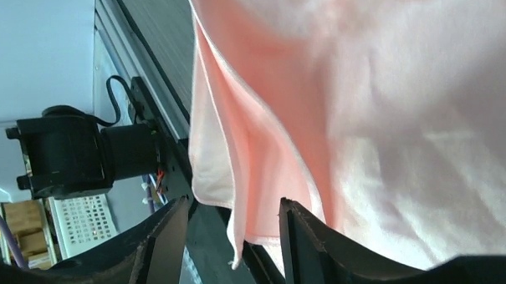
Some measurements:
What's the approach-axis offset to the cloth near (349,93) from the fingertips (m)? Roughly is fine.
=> 0.06 m.
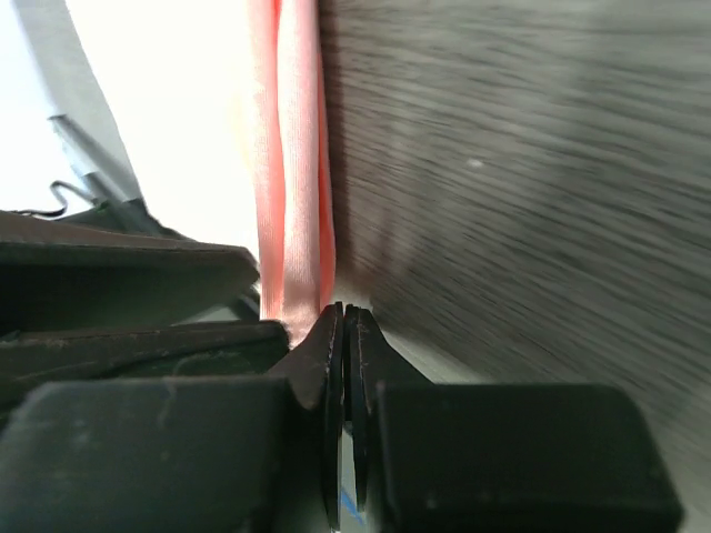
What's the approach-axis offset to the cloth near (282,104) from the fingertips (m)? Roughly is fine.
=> 0.04 m.
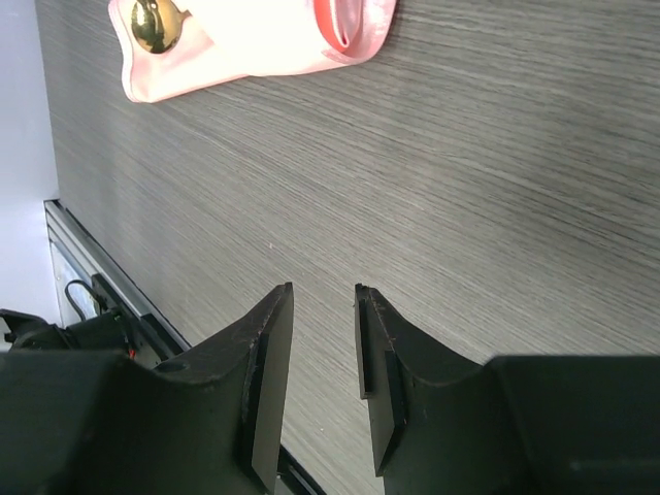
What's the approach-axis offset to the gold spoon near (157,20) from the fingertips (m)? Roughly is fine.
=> 0.22 m.
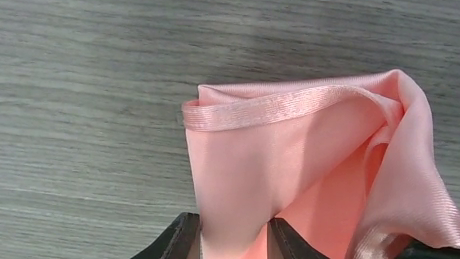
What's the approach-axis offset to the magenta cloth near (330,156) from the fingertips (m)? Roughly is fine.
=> 0.01 m.
